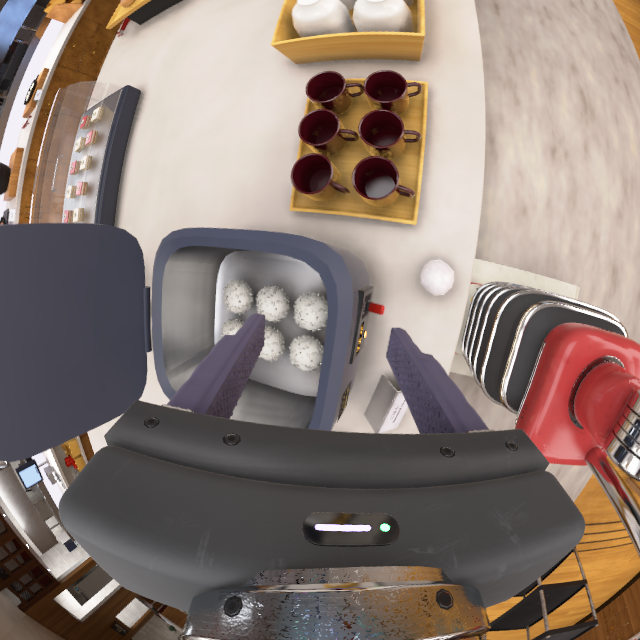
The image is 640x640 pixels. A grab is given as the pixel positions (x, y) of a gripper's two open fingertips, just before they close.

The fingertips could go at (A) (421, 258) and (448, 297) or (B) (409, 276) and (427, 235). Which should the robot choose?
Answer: A

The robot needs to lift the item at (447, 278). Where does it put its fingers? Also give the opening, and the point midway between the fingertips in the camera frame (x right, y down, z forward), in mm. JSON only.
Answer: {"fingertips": [[426, 296], [446, 256]], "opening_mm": 79, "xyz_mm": [201, -74, 463]}

